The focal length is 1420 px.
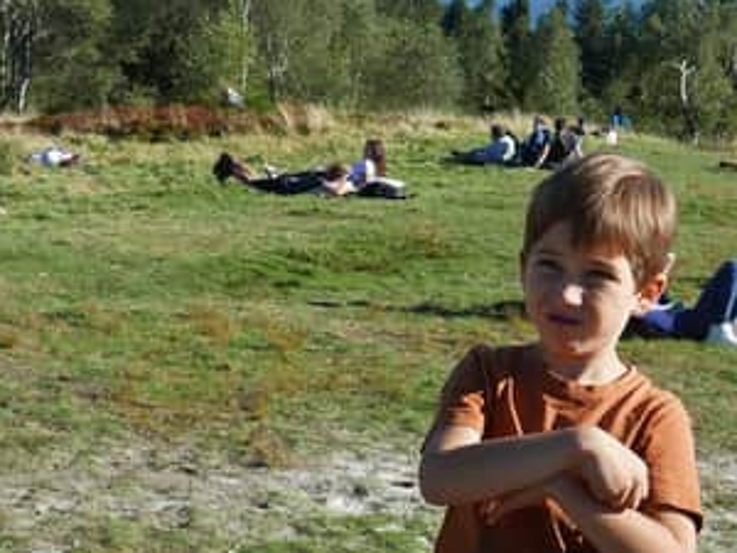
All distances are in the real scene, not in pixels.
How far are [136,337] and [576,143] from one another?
641 inches

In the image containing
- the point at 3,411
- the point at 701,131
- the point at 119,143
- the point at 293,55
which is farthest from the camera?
the point at 293,55

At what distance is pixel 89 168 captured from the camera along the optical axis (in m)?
22.8

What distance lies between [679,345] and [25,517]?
6.44m

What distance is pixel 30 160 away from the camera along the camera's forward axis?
22.5m

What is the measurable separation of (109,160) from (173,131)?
16.5 feet

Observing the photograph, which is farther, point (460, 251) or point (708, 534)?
point (460, 251)

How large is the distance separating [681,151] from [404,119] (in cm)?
700

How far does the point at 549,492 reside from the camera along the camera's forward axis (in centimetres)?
230

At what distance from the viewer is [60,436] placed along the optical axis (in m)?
7.74

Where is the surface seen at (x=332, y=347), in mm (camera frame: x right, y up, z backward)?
(-274, -539, -10608)

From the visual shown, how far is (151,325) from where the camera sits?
10.9 meters

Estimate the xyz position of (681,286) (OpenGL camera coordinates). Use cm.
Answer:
(313, -12, -1447)

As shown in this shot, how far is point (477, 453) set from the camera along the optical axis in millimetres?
2327

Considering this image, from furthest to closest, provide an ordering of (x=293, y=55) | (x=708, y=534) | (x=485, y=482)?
(x=293, y=55) > (x=708, y=534) > (x=485, y=482)

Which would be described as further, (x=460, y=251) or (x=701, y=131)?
(x=701, y=131)

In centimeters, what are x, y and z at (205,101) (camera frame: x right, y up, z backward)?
(-401, 421, -3482)

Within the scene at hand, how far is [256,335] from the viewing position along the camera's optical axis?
35.6ft

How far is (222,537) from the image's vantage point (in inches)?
248

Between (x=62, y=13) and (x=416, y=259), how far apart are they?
209ft

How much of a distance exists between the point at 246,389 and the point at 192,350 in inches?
47.1

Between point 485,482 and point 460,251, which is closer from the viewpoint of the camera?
point 485,482

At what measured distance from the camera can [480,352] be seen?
2693 mm
